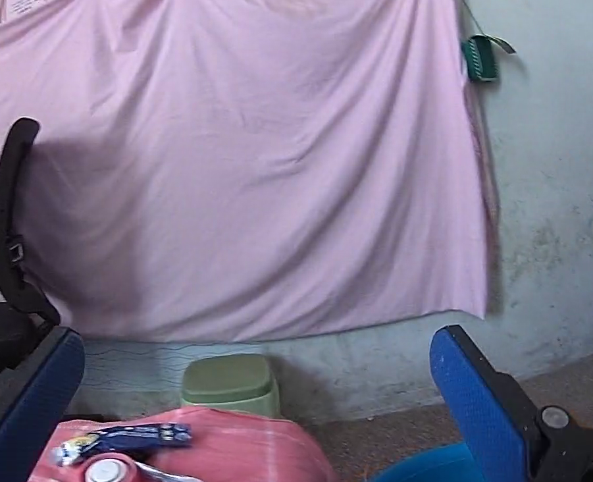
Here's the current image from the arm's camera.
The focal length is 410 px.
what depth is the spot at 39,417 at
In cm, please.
7.4 centimetres

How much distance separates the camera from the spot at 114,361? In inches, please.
43.7 inches

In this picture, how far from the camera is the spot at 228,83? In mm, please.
1015 millimetres

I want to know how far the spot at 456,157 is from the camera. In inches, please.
40.5 inches

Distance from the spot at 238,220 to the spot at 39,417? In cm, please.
97.8 centimetres

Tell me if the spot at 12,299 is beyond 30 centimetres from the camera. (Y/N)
Y

